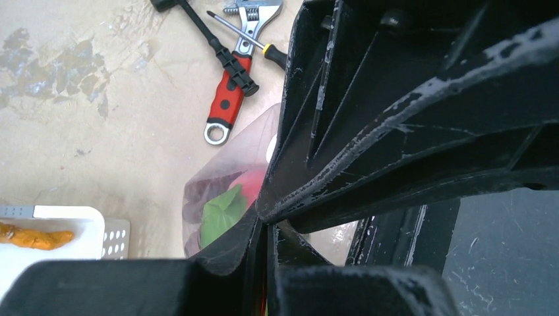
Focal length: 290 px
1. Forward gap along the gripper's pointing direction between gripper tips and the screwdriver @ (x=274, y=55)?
That'd be 0.29 m.
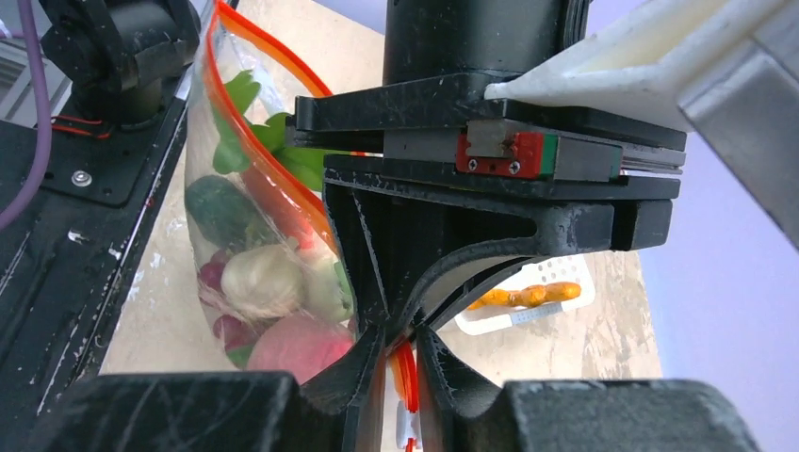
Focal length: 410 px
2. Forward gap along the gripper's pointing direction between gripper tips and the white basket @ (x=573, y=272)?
That'd be 0.25 m.
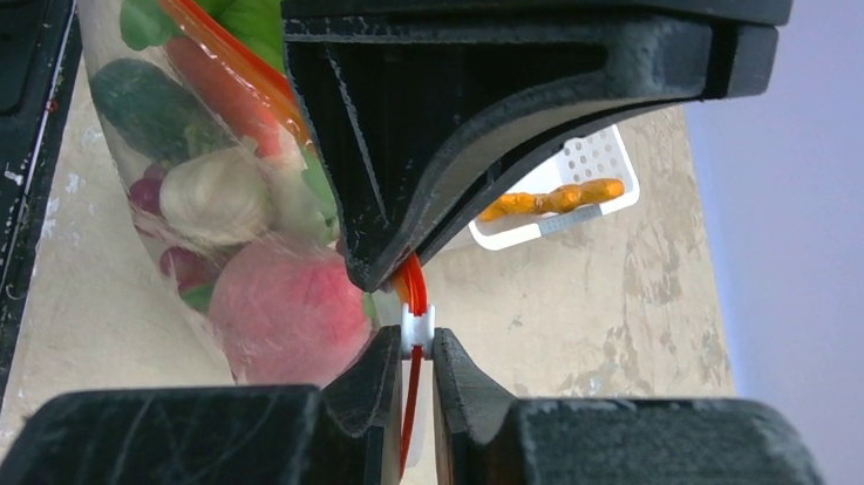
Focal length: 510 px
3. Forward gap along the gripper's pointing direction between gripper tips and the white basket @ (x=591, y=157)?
That'd be 0.33 m.
